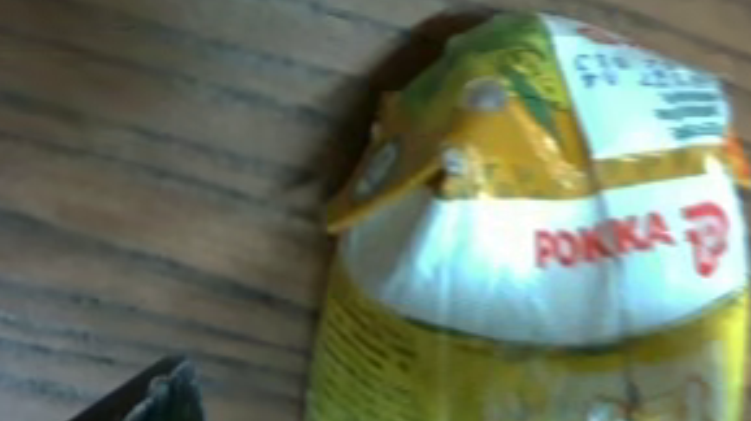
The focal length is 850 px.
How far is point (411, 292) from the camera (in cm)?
10.2
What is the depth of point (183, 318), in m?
0.12
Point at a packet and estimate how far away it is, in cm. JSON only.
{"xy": [531, 365], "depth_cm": 10.1}
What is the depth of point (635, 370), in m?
0.10
